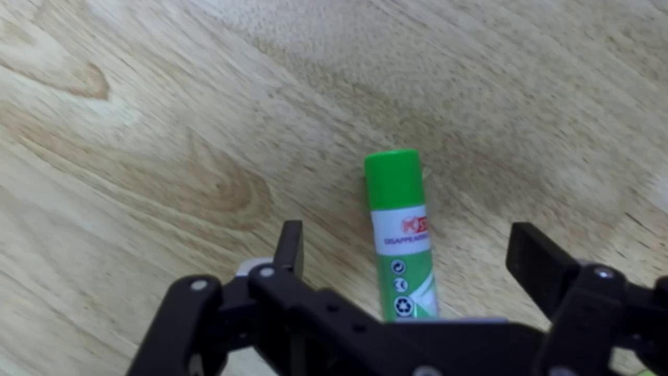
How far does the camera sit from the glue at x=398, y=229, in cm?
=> The distance between the lens and the glue at x=398, y=229 is 16.7 cm.
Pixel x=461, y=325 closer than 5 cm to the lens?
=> nope
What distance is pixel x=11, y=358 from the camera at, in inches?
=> In camera coordinates, pixel x=11, y=358 has a depth of 7.2 in.
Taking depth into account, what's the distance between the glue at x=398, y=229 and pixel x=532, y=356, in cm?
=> Taking depth into account, the glue at x=398, y=229 and pixel x=532, y=356 are 8.7 cm apart.
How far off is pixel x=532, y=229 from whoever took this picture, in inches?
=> Pixel x=532, y=229 has a depth from the camera of 5.8 in.
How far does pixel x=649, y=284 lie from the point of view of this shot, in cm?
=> Relative to the camera, pixel x=649, y=284 sits at a depth of 19.8 cm.
